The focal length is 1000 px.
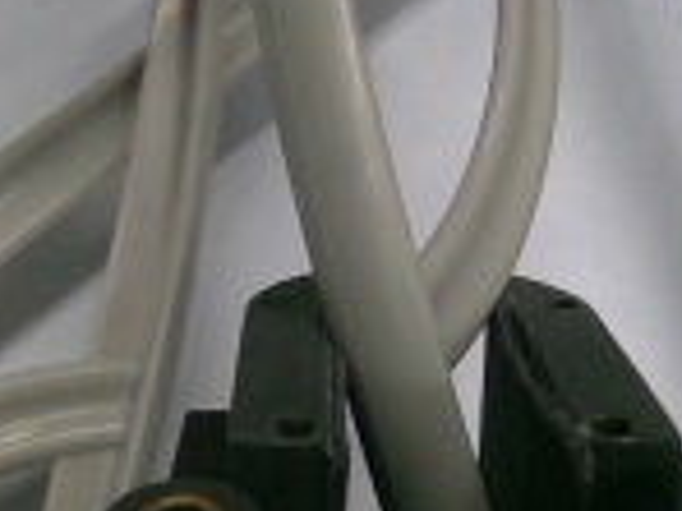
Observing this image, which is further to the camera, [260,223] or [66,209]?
[260,223]

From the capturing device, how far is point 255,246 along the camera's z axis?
13.8 cm

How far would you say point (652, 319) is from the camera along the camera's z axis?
162 mm

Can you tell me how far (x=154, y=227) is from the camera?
4.72 inches

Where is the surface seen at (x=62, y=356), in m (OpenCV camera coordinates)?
(-0.032, 0.012, 0.113)

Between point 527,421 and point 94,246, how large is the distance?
6.4cm

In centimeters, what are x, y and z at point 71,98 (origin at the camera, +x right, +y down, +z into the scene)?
(-3.6, -2.1, 13.3)

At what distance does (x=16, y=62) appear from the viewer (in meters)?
0.143

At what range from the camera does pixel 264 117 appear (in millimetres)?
150

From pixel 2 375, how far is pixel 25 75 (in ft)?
0.171

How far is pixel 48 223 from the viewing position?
119mm

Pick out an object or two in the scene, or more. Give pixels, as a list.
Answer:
- hanger [389,361]

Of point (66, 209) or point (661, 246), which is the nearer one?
point (66, 209)

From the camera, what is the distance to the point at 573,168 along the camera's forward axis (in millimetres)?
171

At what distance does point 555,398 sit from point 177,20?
83 mm

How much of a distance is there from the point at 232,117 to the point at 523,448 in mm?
82

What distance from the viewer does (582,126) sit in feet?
0.577
